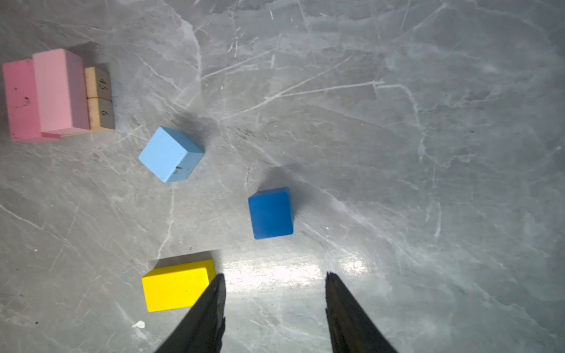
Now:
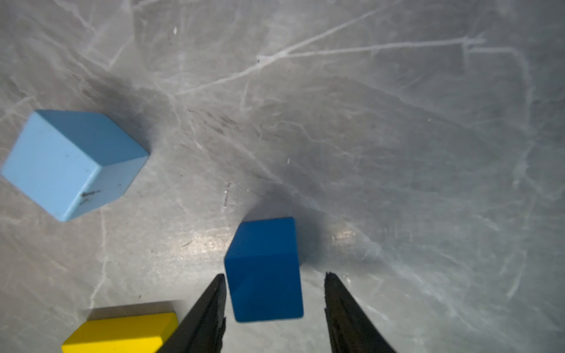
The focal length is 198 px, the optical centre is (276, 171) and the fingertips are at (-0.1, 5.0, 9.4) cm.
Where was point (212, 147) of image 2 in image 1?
[240, 147]
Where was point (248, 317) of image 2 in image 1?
[261, 234]
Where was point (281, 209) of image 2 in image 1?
[280, 182]
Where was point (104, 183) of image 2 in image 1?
[184, 164]
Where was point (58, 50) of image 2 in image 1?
[161, 101]
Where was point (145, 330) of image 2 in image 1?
[195, 266]
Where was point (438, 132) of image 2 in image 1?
[368, 131]
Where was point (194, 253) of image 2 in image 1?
[227, 214]
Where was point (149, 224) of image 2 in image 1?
[200, 196]
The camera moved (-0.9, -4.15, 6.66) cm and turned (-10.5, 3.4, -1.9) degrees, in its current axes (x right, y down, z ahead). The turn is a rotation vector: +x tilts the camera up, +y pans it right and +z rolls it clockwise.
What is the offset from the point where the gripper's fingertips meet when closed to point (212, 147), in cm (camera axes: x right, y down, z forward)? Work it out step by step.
In image 1: (240, 147)
Lens distortion: small
Without the rotation = (240, 147) rotated by (10.5, -3.4, 1.9) degrees = (227, 107)
Parallax in y = 107 - 147 = -40 px
Pixels from centre = 107 - 171 = -64 px
Depth = (focal length * move down - pixels from centre * move ahead) / parallax = (198 * (-4.15) - (-64) * 6.66) / (-40) = (-821.7 - (-426.24)) / (-40) = -395.46 / (-40) = 9.9 cm
Right of the camera = (x - centre x) * depth / focal length = (212 - 276) * 9.9 / 198 = -3.2 cm
Down from the camera = (y - centre y) * depth / focal length = (147 - 171) * 9.9 / 198 = -1.2 cm
From the fingertips = (right, down, depth) - fingertips = (-3.2, -1.2, 9.9) - (-0.1, 5.0, 9.4) = (-3.1, -6.2, 0.5) cm
Between the fingers? no
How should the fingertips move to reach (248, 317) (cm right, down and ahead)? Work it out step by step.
In image 1: (261, 234)
Lens distortion: small
Without the rotation = (261, 234) rotated by (10.5, -3.4, 1.9) degrees = (248, 195)
Parallax in y = 195 - 317 = -122 px
Pixels from centre = 195 - 171 = 24 px
Depth = (focal length * move down - pixels from centre * move ahead) / parallax = (198 * (-4.15) - 24 * 6.66) / (-122) = (-821.7 - 159.84) / (-122) = -981.54 / (-122) = 8.0 cm
Right of the camera: about -1.1 cm
Down from the camera: about 5.6 cm
From the fingertips = (right, down, depth) - fingertips = (-1.1, 5.6, 8.0) - (-0.1, 5.0, 9.4) = (-1.0, 0.6, -1.4) cm
Between the fingers? yes
